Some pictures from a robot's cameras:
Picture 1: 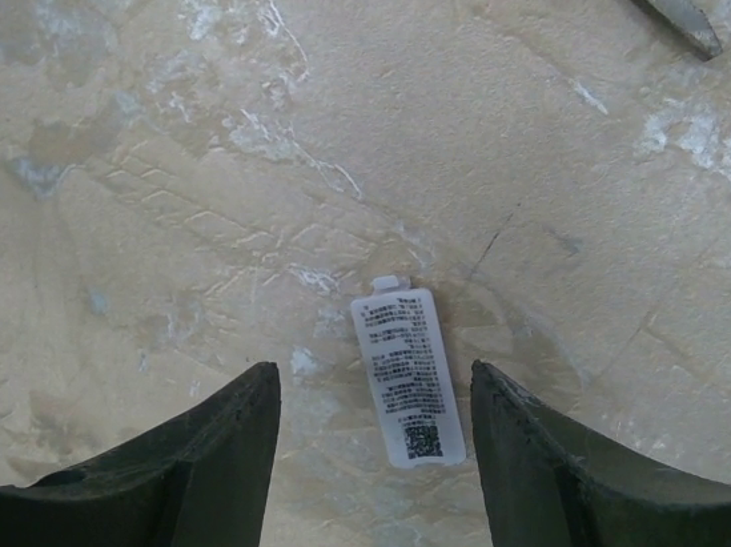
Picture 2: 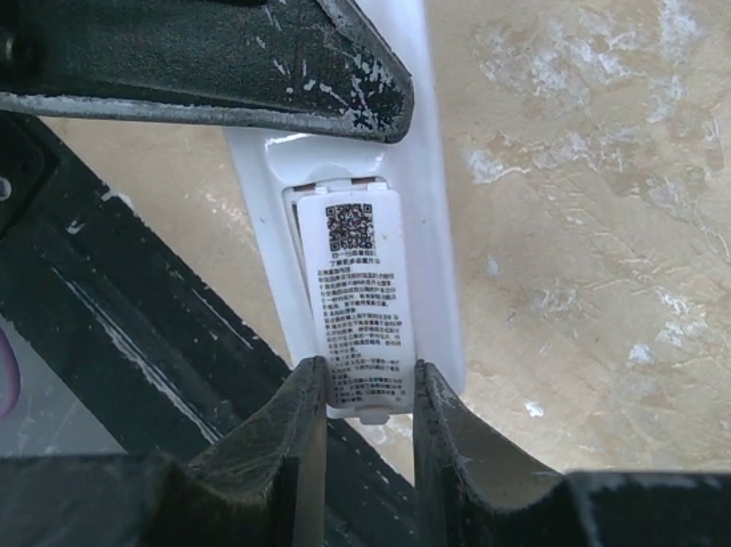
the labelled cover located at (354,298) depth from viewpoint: 0.138 m.
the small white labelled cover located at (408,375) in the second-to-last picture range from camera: 0.168 m.
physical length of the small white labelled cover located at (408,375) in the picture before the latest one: 0.059 m.
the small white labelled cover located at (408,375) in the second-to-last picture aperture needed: 0.024 m.
